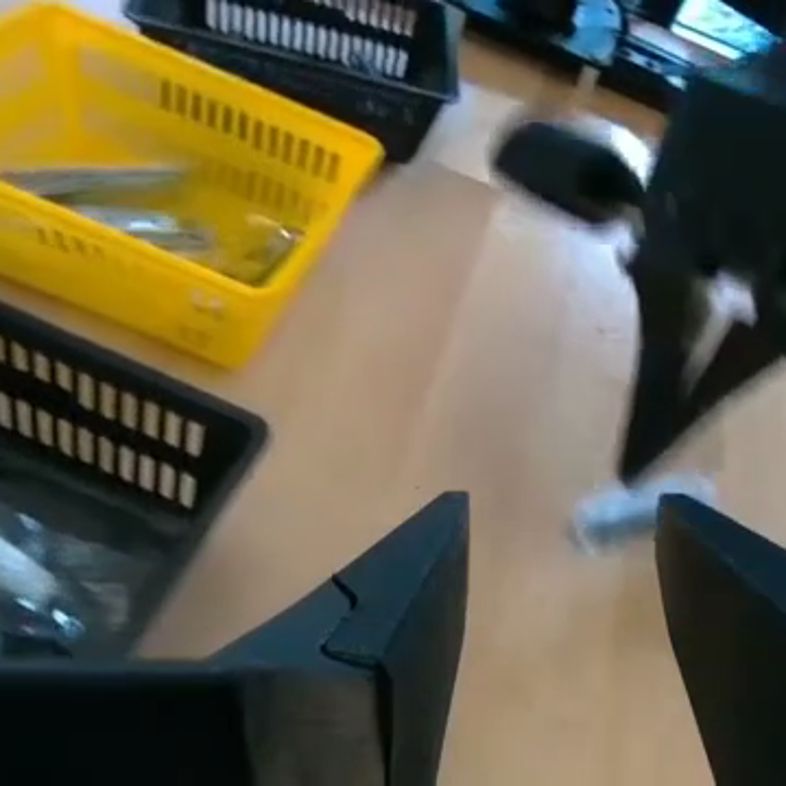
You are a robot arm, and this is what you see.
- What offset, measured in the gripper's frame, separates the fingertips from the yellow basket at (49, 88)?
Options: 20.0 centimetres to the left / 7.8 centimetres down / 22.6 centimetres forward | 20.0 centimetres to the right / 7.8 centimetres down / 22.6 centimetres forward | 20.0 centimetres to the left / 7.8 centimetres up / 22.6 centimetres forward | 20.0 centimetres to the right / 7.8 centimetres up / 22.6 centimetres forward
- 20.0 centimetres to the left / 7.8 centimetres up / 22.6 centimetres forward
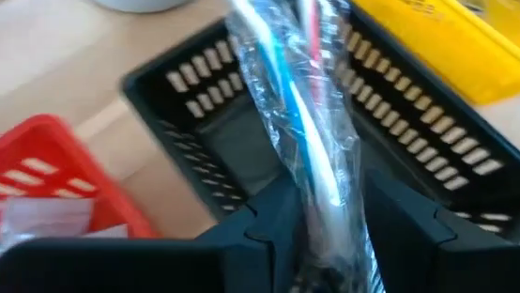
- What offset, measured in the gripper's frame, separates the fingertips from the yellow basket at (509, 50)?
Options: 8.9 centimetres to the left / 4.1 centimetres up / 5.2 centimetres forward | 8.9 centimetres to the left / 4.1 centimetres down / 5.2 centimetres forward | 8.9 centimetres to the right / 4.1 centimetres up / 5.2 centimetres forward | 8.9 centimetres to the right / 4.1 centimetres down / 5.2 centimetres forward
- 8.9 centimetres to the right / 4.1 centimetres up / 5.2 centimetres forward
